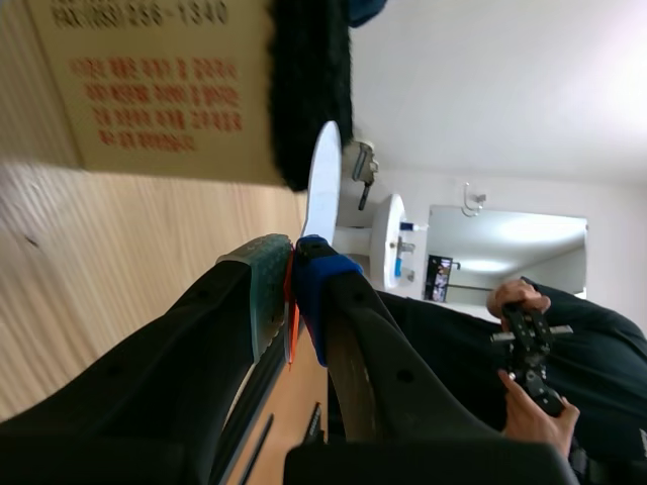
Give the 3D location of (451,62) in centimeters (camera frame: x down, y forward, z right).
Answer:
(-63.8, 140.8, 43.6)

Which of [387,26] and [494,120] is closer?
[387,26]

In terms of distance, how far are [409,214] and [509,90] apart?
1015 millimetres

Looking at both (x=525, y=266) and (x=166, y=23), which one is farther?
(x=525, y=266)

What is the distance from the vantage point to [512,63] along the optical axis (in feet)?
4.452

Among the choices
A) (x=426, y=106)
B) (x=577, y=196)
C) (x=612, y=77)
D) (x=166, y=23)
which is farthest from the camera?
(x=577, y=196)

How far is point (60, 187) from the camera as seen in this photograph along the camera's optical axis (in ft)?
0.550

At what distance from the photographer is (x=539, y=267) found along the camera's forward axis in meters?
2.687

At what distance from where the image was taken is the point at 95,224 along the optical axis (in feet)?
0.614

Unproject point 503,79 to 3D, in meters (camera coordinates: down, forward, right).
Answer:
(-0.594, 1.448, 0.643)

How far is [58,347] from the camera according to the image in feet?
0.574

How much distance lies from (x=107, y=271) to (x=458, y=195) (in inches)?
91.15

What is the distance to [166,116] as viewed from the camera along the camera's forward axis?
0.488 feet

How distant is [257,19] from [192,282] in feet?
0.633

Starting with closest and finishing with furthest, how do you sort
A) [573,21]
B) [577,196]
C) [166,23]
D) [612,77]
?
1. [166,23]
2. [573,21]
3. [612,77]
4. [577,196]

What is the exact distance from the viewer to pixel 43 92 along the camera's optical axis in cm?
15.5

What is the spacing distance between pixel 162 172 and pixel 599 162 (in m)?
2.225

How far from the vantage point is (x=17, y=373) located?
0.158 m

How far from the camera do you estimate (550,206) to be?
2171mm

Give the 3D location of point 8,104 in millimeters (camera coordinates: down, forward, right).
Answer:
(-50, 144, -118)

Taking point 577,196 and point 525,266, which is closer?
point 577,196

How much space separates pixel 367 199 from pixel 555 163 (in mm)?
1044

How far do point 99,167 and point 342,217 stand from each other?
7.663ft
